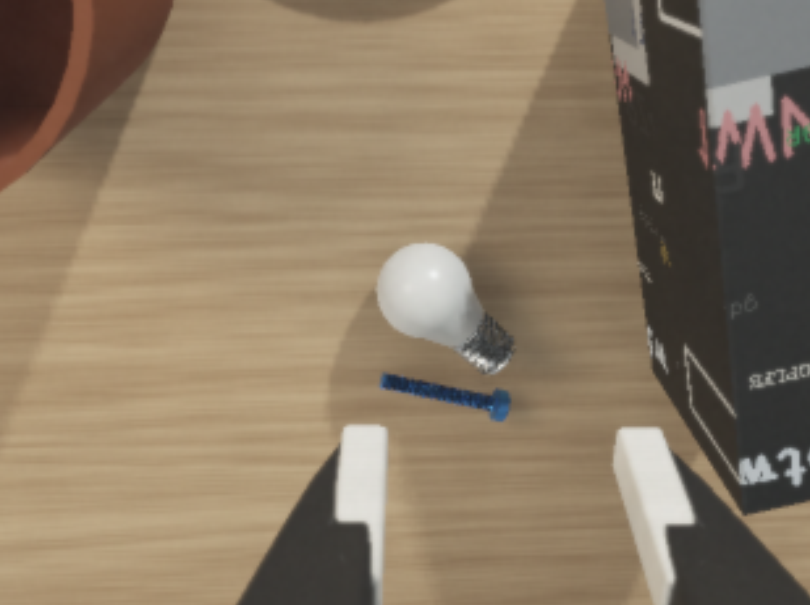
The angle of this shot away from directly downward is 28 deg.
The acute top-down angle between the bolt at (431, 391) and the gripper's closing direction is 16 deg.
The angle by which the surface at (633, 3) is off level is 90 deg.
